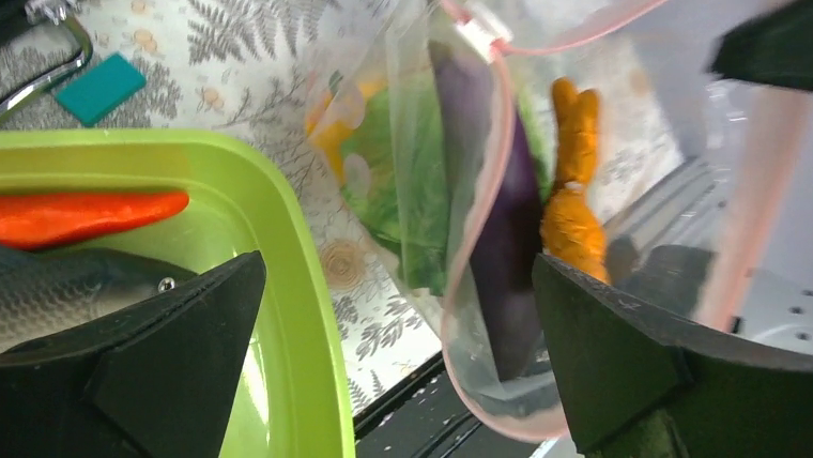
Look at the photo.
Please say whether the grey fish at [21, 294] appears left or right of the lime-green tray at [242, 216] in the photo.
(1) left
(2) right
1
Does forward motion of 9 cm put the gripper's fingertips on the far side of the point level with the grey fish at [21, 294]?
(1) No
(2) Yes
2
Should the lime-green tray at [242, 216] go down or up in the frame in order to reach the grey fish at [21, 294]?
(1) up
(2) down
2
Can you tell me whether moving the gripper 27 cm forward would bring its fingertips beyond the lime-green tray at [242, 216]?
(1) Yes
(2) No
1
